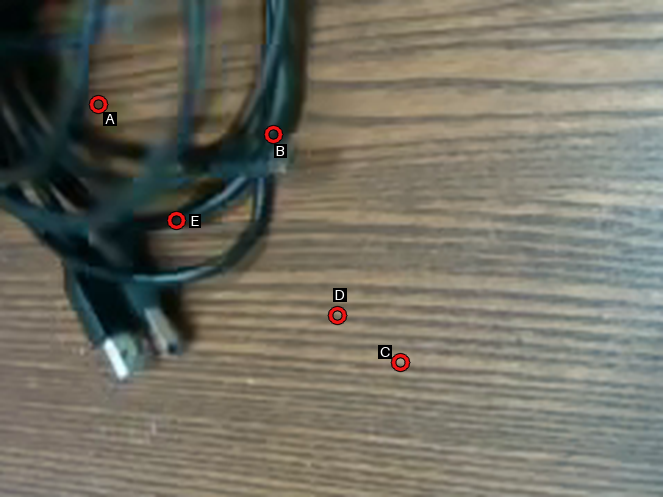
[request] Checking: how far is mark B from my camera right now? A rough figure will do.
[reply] 10 in.
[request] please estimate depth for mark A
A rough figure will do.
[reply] 12 in.
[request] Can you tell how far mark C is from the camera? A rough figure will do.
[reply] 10 in.
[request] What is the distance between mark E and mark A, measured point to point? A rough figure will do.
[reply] 2 in.
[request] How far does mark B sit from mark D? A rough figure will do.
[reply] 2 in.
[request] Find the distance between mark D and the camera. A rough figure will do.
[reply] 10 in.
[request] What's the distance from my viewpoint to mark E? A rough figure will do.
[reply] 11 in.
